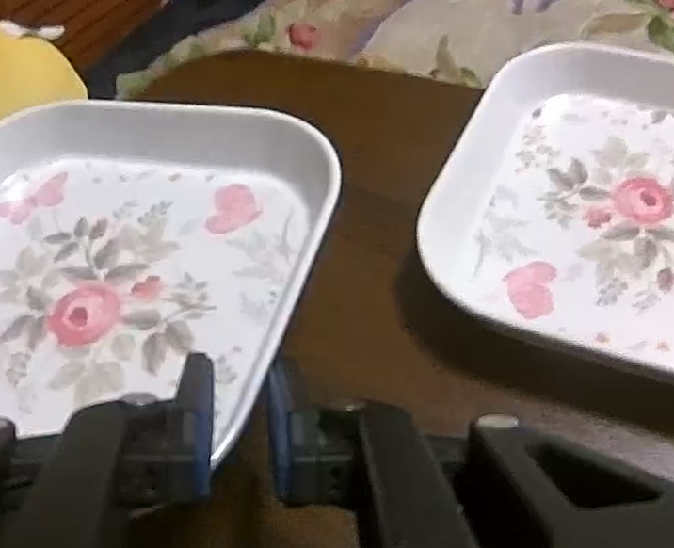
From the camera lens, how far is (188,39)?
0.78 metres

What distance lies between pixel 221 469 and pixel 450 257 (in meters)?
0.10

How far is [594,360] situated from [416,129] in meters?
0.13

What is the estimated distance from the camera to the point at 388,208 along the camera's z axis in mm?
261

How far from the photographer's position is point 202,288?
0.613ft

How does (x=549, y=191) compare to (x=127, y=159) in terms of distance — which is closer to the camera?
(x=127, y=159)

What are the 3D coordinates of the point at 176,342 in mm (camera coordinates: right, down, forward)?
(-41, 18, 176)

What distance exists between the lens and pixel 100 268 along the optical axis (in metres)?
0.20

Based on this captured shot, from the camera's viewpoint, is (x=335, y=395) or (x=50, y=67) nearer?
(x=335, y=395)

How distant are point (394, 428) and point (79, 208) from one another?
153 mm

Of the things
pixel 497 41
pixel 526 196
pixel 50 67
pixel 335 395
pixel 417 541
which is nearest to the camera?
pixel 417 541

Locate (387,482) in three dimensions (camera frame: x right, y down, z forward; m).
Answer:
(0.006, 0.025, 0.080)

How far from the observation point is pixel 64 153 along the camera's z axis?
0.749 feet

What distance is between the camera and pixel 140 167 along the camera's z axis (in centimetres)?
22.2

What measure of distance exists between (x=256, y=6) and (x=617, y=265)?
0.74 m

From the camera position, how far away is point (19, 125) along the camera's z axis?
0.22m

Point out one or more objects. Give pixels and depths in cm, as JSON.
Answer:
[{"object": "worktop", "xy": [380, 345], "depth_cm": 22.0}]

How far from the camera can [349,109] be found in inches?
12.07
